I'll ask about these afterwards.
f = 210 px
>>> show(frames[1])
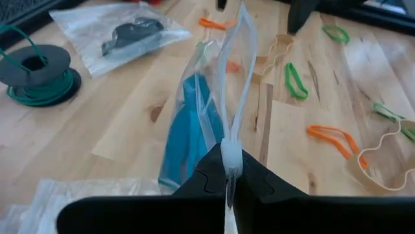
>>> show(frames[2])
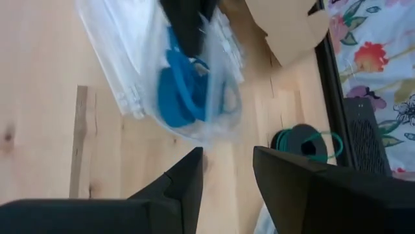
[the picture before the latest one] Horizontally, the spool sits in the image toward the left.
